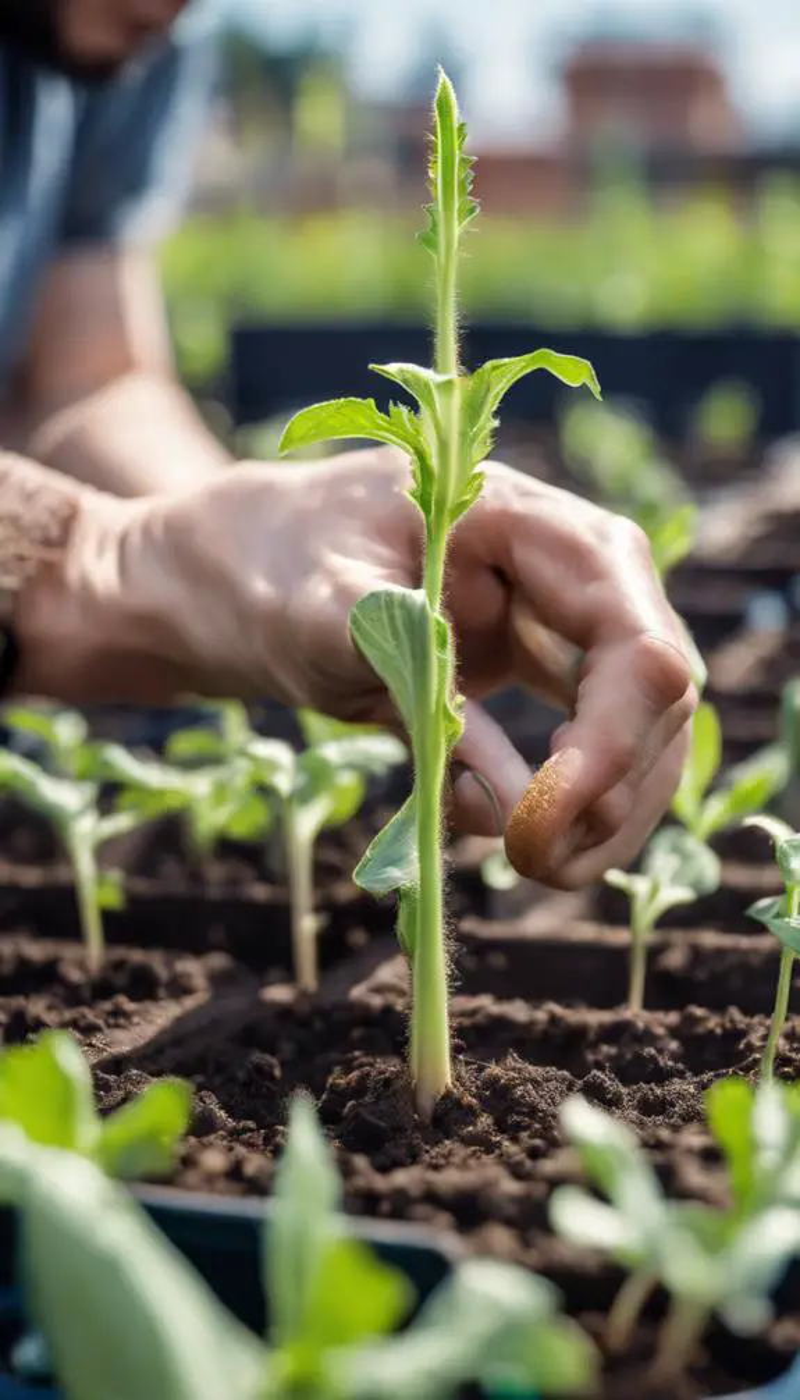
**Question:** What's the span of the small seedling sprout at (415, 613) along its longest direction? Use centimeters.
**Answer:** 20.8

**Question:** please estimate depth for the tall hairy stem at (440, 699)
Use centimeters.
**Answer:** 50.9

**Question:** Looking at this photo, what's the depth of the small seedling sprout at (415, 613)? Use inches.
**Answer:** 19.3

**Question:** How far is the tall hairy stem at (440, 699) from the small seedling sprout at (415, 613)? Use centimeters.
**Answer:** 2.5

